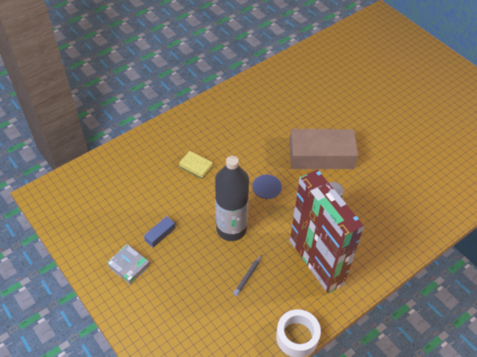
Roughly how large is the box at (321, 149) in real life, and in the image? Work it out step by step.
True size ~ 20.0 cm
Edge pixels: (290, 149), (356, 149)
Size in pixels = 356 - 290 = 66 px
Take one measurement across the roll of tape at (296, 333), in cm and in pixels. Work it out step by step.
True size ~ 10.7 cm
Edge pixels: (276, 333), (320, 333)
Size in pixels = 320 - 276 = 44 px
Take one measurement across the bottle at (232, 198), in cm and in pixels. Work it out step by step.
True size ~ 8.3 cm
Edge pixels: (215, 198), (247, 198)
Size in pixels = 247 - 215 = 32 px
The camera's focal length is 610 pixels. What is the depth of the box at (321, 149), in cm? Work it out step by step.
Depth = focal length * true size / size in pixels = 610 * 20.0 / 66 = 184.8 cm
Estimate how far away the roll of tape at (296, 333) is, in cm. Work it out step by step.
Depth = focal length * true size / size in pixels = 610 * 10.7 / 44 = 148.3 cm
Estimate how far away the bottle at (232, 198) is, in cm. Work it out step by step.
Depth = focal length * true size / size in pixels = 610 * 8.3 / 32 = 158.2 cm
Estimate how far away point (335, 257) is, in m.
1.474
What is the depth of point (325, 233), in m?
1.468
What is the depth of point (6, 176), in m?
2.974
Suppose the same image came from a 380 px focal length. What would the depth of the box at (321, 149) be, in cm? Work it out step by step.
Depth = focal length * true size / size in pixels = 380 * 20.0 / 66 = 115.2 cm
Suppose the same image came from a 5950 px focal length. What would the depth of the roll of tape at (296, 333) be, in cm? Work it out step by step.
Depth = focal length * true size / size in pixels = 5950 * 10.7 / 44 = 1446.9 cm
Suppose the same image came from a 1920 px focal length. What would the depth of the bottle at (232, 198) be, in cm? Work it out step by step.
Depth = focal length * true size / size in pixels = 1920 * 8.3 / 32 = 498.0 cm
